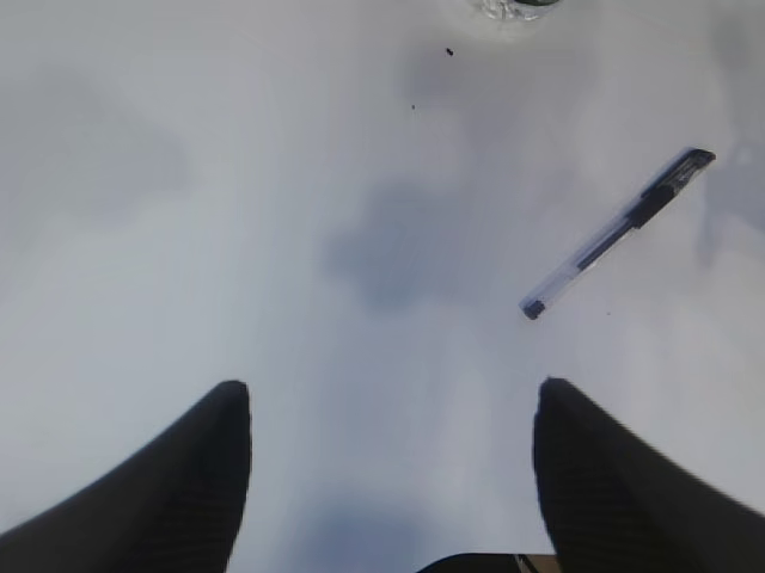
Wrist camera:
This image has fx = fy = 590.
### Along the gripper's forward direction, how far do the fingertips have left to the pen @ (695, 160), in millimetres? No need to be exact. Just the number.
246

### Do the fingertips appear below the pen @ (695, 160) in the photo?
yes

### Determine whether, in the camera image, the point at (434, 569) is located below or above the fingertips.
below

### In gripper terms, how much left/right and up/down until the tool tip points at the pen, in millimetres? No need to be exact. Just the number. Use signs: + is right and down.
(179, -6)

